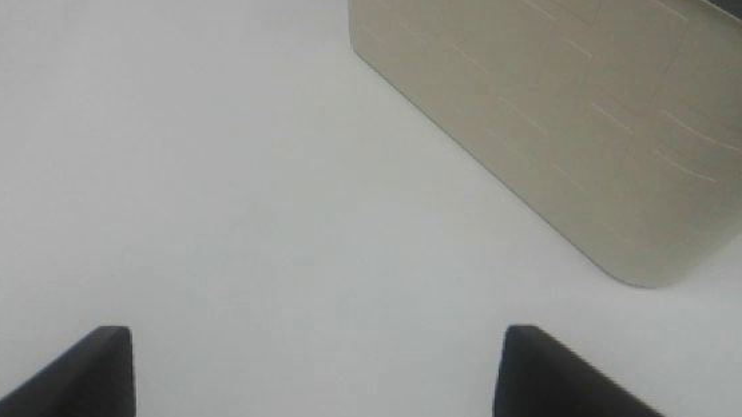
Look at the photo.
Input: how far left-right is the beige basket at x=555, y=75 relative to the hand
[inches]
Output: right 5.3 in
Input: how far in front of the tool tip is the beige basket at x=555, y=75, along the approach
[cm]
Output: 25.9 cm
